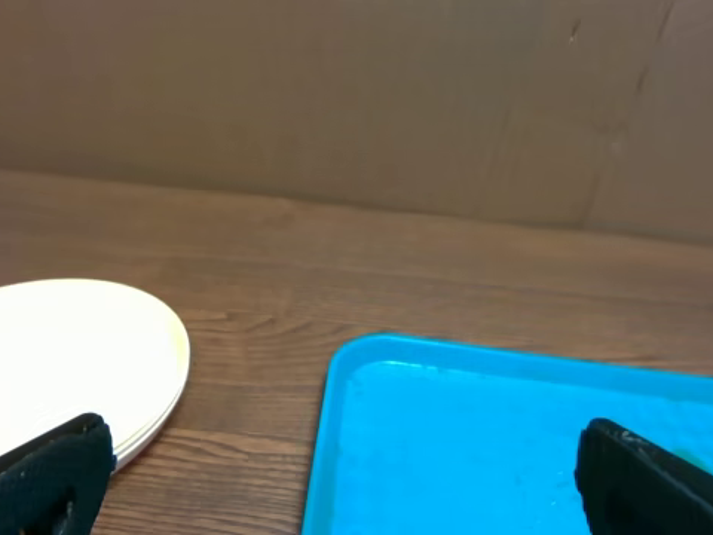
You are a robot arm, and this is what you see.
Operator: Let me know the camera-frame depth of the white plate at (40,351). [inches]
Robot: Maybe 13.1 in.
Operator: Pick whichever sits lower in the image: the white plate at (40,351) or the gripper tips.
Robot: In the image, the gripper tips appear lower than the white plate at (40,351).
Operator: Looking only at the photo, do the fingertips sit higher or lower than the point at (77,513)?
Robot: In the photo, the fingertips appear higher than the point at (77,513).
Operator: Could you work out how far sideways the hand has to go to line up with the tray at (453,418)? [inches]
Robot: My estimate is 2.9 in right.
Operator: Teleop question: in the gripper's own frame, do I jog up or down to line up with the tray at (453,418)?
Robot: Go down.
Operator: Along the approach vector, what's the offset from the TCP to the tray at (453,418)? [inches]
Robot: The tray at (453,418): 6.9 in.
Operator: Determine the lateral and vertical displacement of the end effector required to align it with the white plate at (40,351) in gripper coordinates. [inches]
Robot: You'd move 8.3 in left and 4.9 in down.
